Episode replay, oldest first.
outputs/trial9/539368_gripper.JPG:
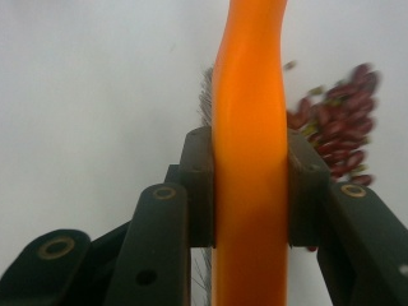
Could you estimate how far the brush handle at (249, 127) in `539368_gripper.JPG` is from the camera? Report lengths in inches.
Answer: Roughly 3.3 inches.
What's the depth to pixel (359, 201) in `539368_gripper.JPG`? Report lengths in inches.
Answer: Roughly 2.6 inches.
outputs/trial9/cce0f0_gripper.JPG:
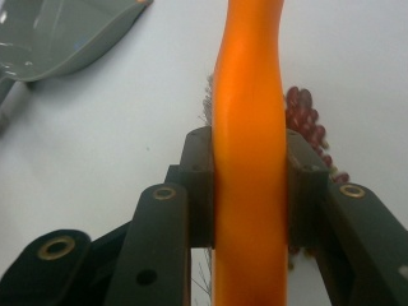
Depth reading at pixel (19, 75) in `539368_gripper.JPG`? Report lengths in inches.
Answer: Roughly 8.6 inches.
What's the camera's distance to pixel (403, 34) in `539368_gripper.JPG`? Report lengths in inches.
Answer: Roughly 6.3 inches.
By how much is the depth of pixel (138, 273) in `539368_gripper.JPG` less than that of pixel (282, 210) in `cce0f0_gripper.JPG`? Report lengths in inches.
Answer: 1.3 inches.
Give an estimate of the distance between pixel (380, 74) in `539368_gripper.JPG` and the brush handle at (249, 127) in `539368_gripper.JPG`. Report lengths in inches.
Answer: Roughly 5.0 inches.
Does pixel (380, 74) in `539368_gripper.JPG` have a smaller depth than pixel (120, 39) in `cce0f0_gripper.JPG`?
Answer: Yes.
